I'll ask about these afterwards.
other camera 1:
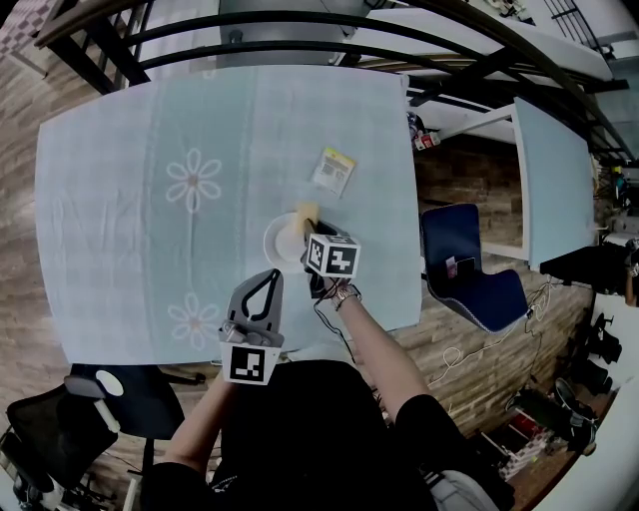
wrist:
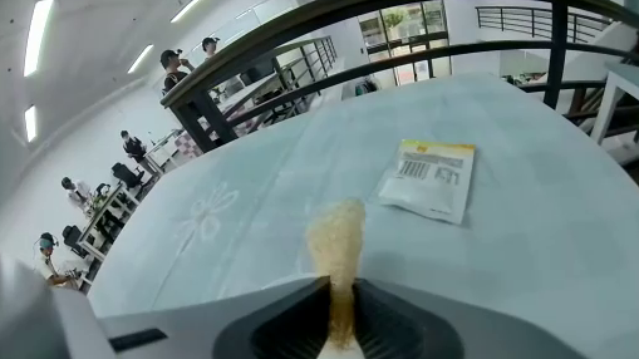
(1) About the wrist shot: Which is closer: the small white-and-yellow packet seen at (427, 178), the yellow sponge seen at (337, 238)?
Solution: The yellow sponge
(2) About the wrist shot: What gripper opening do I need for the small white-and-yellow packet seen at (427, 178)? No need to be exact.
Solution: 0.09 metres
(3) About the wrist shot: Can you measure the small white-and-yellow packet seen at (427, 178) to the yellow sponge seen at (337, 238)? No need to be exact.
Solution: 0.13 metres
